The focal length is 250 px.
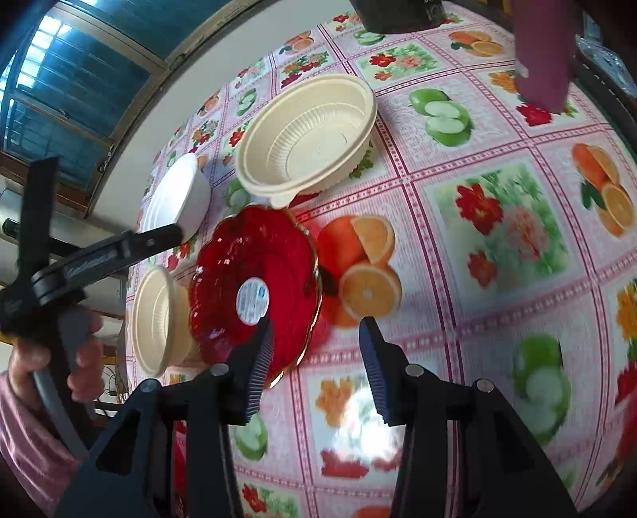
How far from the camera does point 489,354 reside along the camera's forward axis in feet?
0.389

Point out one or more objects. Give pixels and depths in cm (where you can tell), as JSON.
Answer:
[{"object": "round label", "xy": [255, 287], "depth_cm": 22.5}, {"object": "window", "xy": [68, 80]}, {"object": "white bowl", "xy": [179, 199]}]

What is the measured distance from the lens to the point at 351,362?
165mm

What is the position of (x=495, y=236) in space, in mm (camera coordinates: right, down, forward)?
(124, -18, 134)

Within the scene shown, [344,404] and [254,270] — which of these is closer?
[344,404]

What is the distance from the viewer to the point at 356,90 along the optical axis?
17.8 centimetres

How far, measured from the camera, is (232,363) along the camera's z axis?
0.274 feet

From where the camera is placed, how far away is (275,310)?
20.7 cm

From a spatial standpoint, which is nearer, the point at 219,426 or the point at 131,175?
the point at 219,426

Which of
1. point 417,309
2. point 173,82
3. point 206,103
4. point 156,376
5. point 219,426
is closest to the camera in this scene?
point 219,426

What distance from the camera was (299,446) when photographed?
0.532 ft

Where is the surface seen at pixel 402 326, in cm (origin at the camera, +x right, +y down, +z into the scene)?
(5.8, 4.3, 15.4)

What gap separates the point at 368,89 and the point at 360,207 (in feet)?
0.338

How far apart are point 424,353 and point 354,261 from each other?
8.5 cm

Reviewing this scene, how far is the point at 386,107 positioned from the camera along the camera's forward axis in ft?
0.676

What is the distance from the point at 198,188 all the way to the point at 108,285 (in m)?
2.205

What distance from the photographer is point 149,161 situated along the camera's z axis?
1.192 m

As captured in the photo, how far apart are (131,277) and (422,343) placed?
1.741 feet
